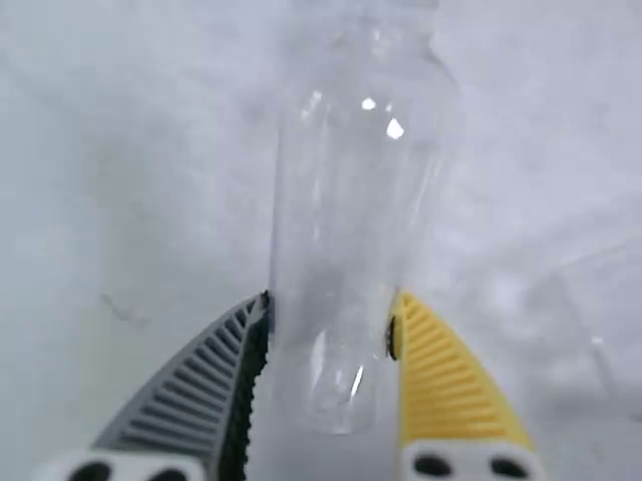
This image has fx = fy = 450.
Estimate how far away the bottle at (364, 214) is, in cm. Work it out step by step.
Real size ≈ 4.8 cm
Edges: (275, 194), (417, 226)
Apparent size = sqrt((417 - 275)^2 + (226 - 194)^2) = 146 px
Depth = focal length * real size / apparent size = 450 * 4.8 / 146 = 14.8 cm
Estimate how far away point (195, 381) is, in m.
0.095
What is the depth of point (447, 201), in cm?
14.5
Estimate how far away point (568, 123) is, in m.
0.130
